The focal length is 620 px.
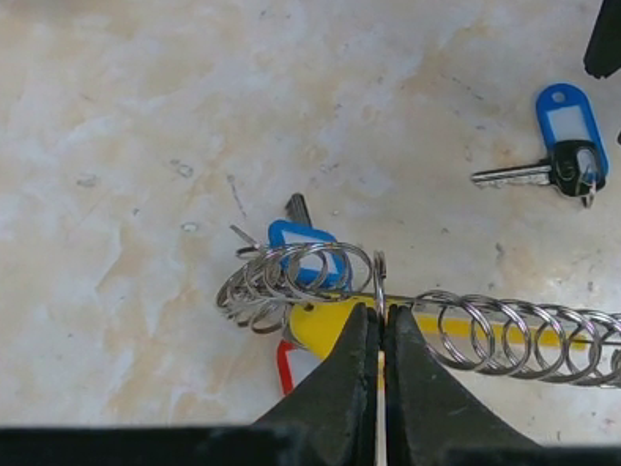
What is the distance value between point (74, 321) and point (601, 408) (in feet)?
0.652

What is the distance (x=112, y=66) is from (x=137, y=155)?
1.70 inches

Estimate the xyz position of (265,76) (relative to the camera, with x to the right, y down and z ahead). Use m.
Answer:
(-0.018, -0.066, 0.265)

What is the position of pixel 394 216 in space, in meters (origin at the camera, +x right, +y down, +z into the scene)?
(0.034, -0.006, 0.242)

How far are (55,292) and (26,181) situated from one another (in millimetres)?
48

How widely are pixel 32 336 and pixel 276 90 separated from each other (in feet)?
0.441

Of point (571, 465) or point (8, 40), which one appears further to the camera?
point (8, 40)

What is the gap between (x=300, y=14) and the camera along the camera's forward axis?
0.273m

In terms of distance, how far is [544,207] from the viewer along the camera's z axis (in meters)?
0.239

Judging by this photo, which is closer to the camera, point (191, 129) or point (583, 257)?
point (583, 257)

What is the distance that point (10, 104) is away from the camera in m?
0.270

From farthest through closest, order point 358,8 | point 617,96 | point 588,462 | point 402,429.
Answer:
1. point 358,8
2. point 617,96
3. point 402,429
4. point 588,462

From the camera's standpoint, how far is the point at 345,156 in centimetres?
25.1

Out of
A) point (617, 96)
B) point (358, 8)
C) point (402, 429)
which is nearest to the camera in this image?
point (402, 429)

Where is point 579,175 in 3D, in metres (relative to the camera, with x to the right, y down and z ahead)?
(0.108, -0.023, 0.236)

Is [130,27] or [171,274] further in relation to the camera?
[130,27]

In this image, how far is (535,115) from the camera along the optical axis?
250 millimetres

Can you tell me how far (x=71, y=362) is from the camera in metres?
0.236

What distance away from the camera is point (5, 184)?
0.850 feet

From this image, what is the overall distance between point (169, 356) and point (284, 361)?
0.140ft

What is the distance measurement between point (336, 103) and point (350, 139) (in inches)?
0.69

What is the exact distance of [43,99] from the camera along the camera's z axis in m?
0.269

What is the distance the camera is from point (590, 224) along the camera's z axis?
0.771 ft
